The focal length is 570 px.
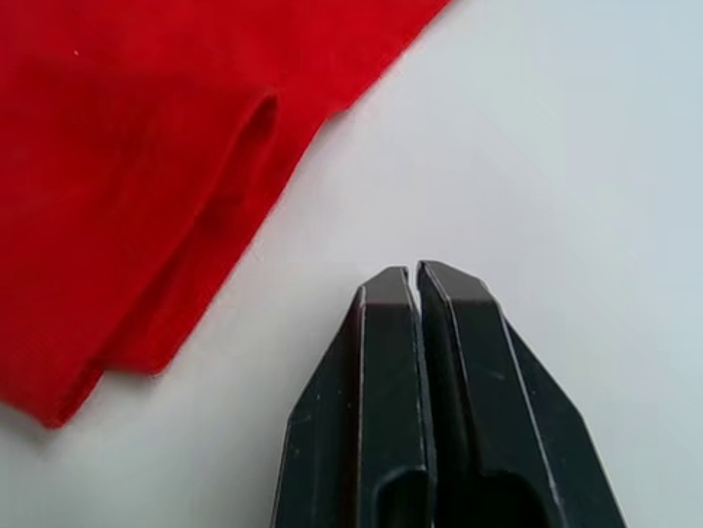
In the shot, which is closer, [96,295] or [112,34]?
[96,295]

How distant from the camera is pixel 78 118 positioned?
11.3cm

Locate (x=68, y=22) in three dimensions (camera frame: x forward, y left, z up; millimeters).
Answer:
(137, 68, 58)

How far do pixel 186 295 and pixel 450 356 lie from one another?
0.050m

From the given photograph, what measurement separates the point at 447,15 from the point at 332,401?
0.144 meters

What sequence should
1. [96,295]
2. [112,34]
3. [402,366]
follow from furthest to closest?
[112,34] → [96,295] → [402,366]

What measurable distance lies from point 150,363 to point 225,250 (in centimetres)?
2.4

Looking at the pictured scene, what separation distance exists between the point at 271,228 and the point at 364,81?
0.051m

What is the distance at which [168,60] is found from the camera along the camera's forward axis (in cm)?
13.2

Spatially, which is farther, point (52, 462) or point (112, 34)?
point (112, 34)

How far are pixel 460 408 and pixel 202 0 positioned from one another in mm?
128

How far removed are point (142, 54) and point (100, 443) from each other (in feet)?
0.284

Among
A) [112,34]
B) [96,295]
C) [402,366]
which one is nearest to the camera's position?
[402,366]

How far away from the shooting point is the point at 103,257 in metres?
0.097

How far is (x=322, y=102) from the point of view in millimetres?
131

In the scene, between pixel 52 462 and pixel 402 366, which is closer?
pixel 402 366

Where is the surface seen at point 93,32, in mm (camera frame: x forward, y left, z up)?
(136, 62, 56)

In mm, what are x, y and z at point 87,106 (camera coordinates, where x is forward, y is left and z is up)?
(114, 53, 31)

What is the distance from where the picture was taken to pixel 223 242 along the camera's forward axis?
0.341 feet

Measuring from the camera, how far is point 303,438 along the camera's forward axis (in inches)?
2.43

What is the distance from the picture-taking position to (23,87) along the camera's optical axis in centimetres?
12.1

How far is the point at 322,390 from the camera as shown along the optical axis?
0.217 feet

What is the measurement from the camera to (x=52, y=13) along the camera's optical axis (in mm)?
137
